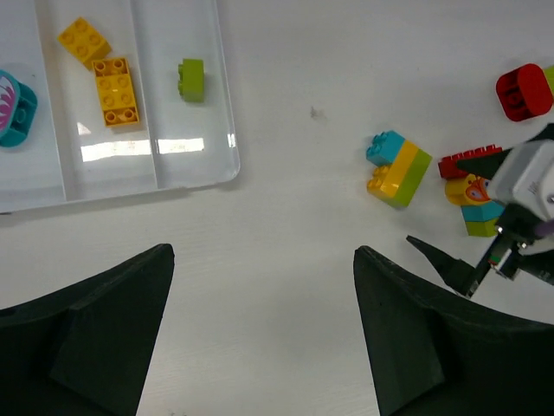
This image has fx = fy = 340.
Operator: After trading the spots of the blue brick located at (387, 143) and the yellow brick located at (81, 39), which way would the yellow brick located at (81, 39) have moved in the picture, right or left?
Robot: Right
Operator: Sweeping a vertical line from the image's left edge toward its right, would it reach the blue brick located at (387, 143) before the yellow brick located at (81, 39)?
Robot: No
